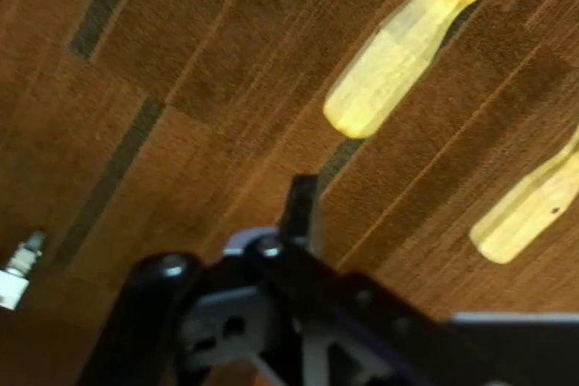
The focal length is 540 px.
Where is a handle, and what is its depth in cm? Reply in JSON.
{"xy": [392, 60], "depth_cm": 30.0}
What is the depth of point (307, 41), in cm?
117.5
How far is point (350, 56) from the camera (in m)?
1.20
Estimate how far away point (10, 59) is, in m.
1.15
